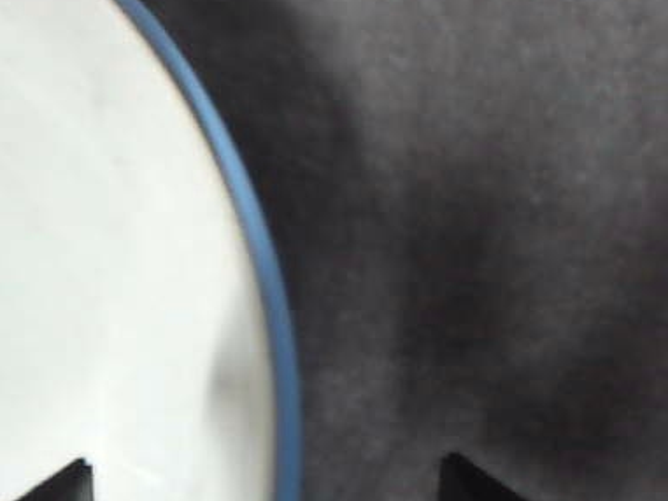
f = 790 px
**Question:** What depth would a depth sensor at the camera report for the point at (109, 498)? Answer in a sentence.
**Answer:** It's 14.5 centimetres away.

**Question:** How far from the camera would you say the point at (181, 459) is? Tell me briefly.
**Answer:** Looks like 13.9 centimetres.

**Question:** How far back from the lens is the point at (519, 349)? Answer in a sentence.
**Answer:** The point at (519, 349) sits about 13.1 centimetres away.

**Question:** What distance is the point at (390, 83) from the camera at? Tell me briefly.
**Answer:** Somewhere near 13.8 centimetres.

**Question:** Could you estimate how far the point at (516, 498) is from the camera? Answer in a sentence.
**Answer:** I'd estimate 10.6 centimetres.

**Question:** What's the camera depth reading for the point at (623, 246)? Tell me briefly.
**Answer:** Depth: 12.7 centimetres.

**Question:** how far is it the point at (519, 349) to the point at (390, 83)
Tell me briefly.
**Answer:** Close to 5.0 centimetres.

